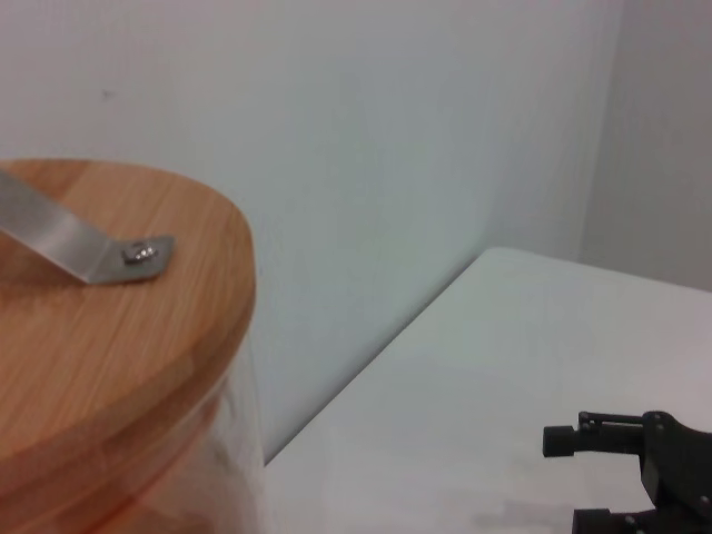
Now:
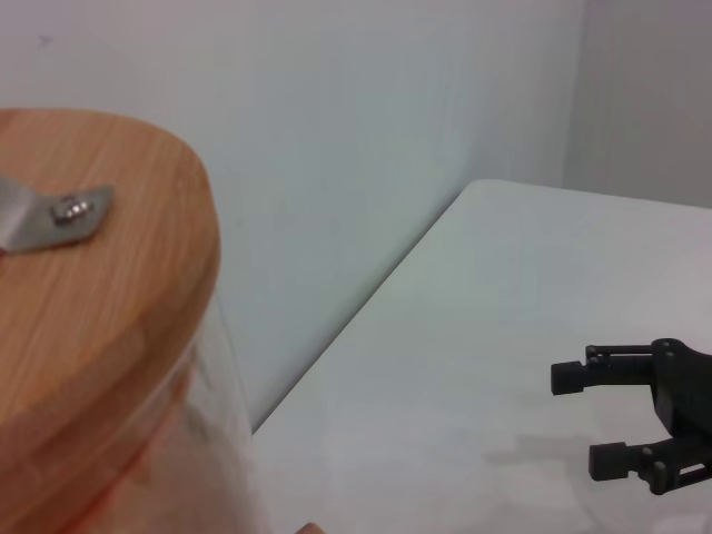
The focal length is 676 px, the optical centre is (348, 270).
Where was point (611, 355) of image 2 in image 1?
[603, 423]
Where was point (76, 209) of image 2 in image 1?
[143, 253]
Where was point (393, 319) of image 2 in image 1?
[399, 372]
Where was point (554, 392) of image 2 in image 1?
[545, 454]
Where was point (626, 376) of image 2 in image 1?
[617, 446]
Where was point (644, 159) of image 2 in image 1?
[658, 237]
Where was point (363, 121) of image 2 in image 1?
[385, 182]
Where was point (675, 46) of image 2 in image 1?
[693, 131]
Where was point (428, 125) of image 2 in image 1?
[447, 189]
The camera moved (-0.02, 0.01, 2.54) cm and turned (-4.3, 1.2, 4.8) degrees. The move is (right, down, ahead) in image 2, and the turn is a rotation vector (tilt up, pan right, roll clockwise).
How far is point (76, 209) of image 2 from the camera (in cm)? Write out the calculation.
Same point in image 1: (143, 253)
Lens distortion: small
With the camera's turn undone = (143, 253) rotated by (4.3, -1.2, -4.8) degrees = (124, 220)
Disparity in x = 124 − 76 = 48 px
Pixels from centre = 124 − 348 = -224 px
Depth = (focal length × move right − pixels from centre × move ahead) ÷ disparity = (676 × (-0.02) − (-224) × 2.54) ÷ 48 = (-13.52 − (-568.96)) ÷ 48 = 555.44 ÷ 48 = 11.6 cm
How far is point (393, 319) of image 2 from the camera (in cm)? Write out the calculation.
Same point in image 1: (399, 372)
Lens distortion: small
With the camera's turn undone = (399, 372) rotated by (4.3, -1.2, -4.8) degrees = (391, 317)
Disparity in x = 391 − 393 = -2 px, too small to triangulate
Estimated depth ≈ 57.4 cm
